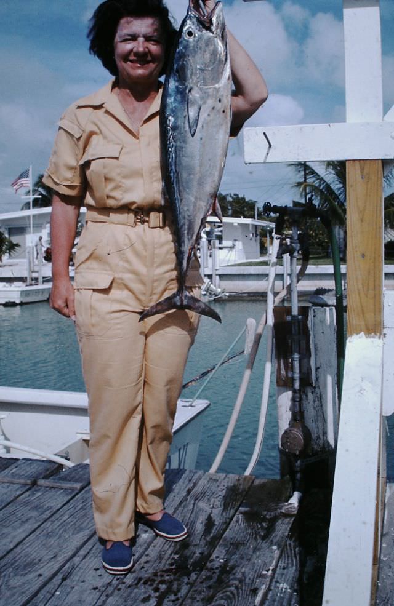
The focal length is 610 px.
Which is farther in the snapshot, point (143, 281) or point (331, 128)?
point (143, 281)

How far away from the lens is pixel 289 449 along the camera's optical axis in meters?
3.16

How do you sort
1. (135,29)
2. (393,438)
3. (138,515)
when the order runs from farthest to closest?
(393,438) → (138,515) → (135,29)

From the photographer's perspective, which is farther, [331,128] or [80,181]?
[80,181]

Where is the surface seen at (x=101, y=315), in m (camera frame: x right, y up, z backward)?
(-0.37, -0.05, -2.31)

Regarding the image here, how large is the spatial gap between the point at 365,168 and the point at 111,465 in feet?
4.75

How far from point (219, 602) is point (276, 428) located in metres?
6.73

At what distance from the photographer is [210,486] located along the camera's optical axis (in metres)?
3.07

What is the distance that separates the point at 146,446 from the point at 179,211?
973mm

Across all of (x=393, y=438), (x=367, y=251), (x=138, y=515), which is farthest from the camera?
(x=393, y=438)

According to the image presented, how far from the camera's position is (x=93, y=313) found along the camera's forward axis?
2.32 metres

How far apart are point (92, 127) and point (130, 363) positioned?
91 cm

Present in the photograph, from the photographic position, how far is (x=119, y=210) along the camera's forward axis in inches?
91.8

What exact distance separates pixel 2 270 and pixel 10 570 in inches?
1157

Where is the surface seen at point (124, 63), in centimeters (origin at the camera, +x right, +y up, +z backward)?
(-27, 89, -227)

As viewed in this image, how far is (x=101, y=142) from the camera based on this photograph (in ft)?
7.53

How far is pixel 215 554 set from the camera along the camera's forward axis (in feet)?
7.96

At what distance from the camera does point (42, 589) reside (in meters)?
2.20

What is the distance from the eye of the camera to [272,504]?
2883mm

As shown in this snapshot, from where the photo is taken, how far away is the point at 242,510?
2.81 meters

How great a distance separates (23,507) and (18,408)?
2.68 m

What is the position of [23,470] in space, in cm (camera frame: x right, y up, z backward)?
(-98, -95, -342)

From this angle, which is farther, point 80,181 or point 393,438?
point 393,438
